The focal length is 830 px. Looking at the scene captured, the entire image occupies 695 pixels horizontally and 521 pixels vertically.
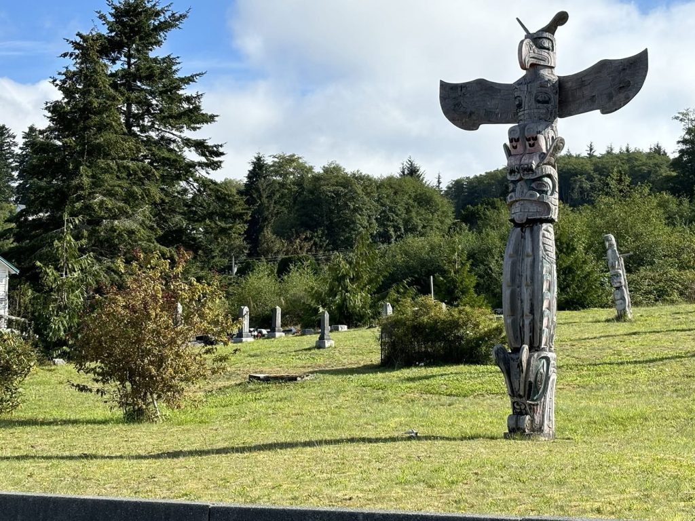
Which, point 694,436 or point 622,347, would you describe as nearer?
point 694,436

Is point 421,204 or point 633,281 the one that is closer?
point 633,281

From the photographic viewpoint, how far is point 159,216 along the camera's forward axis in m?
39.8

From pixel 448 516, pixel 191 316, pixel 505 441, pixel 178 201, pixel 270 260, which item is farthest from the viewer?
pixel 270 260

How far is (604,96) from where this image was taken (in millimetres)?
10086

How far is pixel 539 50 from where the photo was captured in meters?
10.3

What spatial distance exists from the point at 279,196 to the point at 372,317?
32.2 meters

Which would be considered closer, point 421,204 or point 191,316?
point 191,316

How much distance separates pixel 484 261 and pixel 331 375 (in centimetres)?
2505

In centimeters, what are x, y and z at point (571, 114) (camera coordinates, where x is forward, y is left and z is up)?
(1035, -278, 181)

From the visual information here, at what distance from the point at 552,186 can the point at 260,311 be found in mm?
32212

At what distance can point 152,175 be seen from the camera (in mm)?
38312

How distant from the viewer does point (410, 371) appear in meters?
18.5

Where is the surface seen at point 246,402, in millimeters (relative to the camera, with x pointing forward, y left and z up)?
(15992, 1933, -2727)

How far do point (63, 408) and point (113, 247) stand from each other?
1871cm

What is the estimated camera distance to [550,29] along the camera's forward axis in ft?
34.4

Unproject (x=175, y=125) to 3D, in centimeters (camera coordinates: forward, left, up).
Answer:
(4059, 838, 656)

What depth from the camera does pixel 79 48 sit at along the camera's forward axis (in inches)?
1468

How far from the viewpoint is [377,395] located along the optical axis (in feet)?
51.5

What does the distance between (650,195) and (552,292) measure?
42187mm

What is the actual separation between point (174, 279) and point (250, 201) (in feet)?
165

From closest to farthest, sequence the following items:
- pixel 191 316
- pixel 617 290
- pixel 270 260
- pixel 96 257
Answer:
pixel 191 316, pixel 617 290, pixel 96 257, pixel 270 260

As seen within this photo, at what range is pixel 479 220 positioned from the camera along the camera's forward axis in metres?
59.2
